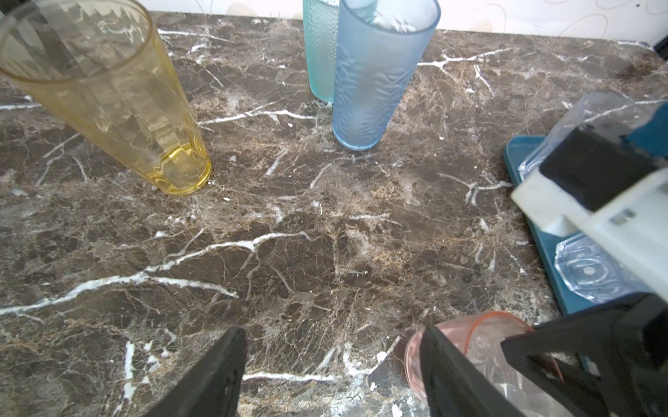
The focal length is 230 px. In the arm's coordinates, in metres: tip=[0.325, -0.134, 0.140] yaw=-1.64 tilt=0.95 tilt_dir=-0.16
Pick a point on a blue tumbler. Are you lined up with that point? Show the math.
Blue tumbler: pixel (388, 33)
Where the gripper would land if lowered straight down: (314, 337)
Offset right in the image ~ 0.041 m
Offset up in the image ~ 0.185 m
Image right, in the arm's axes = (cos(yaw), sin(yaw)) = (cos(-1.64), sin(-1.64)) = (-0.069, -0.998)
Image up, in the arm's axes = (-sin(yaw), cos(yaw)) = (0.998, -0.069)
Move = offset right * image right + offset up * image up = 0.041 * (-0.069, -0.998) + 0.185 * (0.998, -0.069) = (0.182, -0.054) m
Target = tip + move = (0.325, -0.134) + (0.182, -0.054) = (0.507, -0.188) m
Distance to move = sqrt(0.182**2 + (-0.054)**2) = 0.190 m
Lined up (within 0.02 m)? 0.190 >= 0.02, so no
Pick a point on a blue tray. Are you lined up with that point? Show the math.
Blue tray: pixel (520, 146)
Where the gripper would land if lowered straight down: (314, 337)
Offset right in the image ~ 0.278 m
Offset up in the image ~ 0.219 m
Image right, in the arm's axes = (cos(yaw), sin(yaw)) = (cos(-1.64), sin(-1.64)) = (-0.069, -0.998)
Image up, in the arm's axes = (-sin(yaw), cos(yaw)) = (0.998, -0.069)
Move = offset right * image right + offset up * image up = 0.278 * (-0.069, -0.998) + 0.219 * (0.998, -0.069) = (0.199, -0.293) m
Target = tip + move = (0.325, -0.134) + (0.199, -0.293) = (0.524, -0.427) m
Distance to move = sqrt(0.199**2 + (-0.293)**2) = 0.354 m
Lined up (within 0.02 m)? 0.354 >= 0.02, so no
